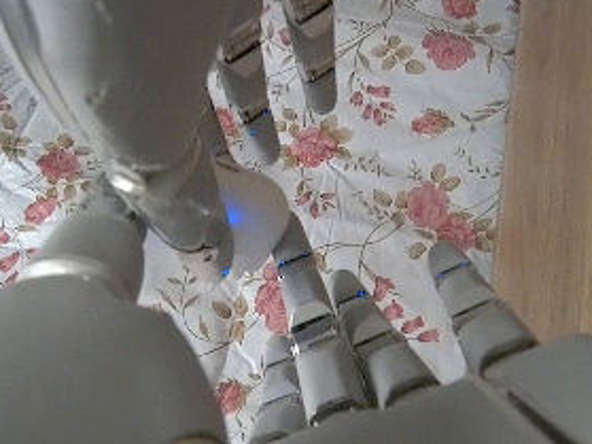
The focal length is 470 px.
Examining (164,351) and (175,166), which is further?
(175,166)

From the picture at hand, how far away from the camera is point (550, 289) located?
37.2 cm

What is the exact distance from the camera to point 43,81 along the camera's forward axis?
0.242 feet

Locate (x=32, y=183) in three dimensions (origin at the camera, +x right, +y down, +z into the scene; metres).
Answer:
(-0.321, -0.041, 0.570)

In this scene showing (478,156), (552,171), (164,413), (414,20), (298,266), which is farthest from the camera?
(414,20)

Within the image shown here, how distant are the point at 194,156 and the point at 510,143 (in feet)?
1.719

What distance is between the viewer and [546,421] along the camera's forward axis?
0.222ft

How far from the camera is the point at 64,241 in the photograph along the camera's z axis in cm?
8.9

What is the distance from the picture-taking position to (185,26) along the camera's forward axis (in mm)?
79

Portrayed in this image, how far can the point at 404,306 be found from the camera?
0.517 meters

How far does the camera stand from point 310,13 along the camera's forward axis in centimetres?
18.4

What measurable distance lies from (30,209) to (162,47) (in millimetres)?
565

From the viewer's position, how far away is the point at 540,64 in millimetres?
529

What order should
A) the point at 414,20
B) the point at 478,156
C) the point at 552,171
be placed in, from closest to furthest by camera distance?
the point at 552,171 → the point at 478,156 → the point at 414,20

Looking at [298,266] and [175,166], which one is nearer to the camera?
[175,166]

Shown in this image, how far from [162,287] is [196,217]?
1.409ft

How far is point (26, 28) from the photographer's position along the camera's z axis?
0.068 metres

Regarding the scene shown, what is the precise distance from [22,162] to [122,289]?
23.14 inches

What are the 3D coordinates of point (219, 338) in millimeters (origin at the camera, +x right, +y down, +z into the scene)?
(-85, 119, 504)

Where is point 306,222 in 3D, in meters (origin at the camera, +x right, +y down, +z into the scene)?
(0.011, 0.003, 0.559)

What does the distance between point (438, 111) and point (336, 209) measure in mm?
183

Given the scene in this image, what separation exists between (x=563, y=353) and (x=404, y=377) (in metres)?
0.038

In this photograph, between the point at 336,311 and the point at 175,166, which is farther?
the point at 336,311
